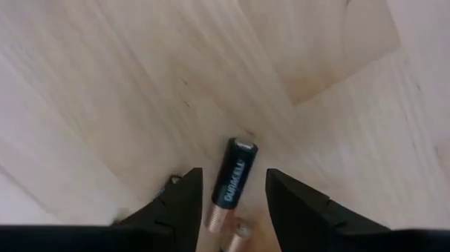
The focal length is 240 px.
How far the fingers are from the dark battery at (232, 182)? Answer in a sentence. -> It's 0.2 inches.
